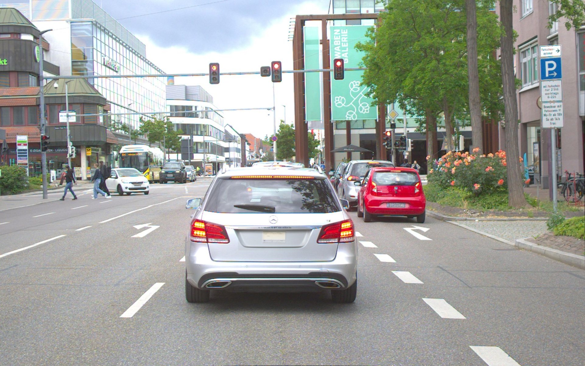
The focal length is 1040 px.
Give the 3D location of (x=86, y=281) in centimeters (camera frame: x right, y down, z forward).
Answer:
(-261, 130, 1335)

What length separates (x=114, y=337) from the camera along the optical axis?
29.7ft

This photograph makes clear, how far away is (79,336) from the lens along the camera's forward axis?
355 inches

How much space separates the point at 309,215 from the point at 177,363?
2697 millimetres

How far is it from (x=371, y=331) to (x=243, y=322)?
125 cm

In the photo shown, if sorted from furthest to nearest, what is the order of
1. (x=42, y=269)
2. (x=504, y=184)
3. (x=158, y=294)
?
(x=504, y=184)
(x=42, y=269)
(x=158, y=294)

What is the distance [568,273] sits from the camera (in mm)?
14864

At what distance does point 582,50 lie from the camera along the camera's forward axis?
151 ft

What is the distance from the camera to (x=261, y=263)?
10184 mm

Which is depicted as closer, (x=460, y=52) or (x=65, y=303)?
(x=65, y=303)

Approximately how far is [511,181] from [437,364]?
2321cm

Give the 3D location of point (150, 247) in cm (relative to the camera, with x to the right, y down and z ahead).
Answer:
(-253, 122, 1884)

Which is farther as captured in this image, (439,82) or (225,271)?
(439,82)

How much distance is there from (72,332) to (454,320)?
3681 millimetres

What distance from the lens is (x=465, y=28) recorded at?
134 ft

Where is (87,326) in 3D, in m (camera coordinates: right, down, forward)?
(-1.87, 1.34, 9.60)

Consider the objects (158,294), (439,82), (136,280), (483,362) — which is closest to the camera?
(483,362)

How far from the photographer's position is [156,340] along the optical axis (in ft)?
29.7

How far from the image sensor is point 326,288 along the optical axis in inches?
405

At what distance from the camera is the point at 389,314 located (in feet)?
34.7

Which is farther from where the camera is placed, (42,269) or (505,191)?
(505,191)

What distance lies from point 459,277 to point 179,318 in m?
5.16

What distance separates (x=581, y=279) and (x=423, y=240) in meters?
7.19
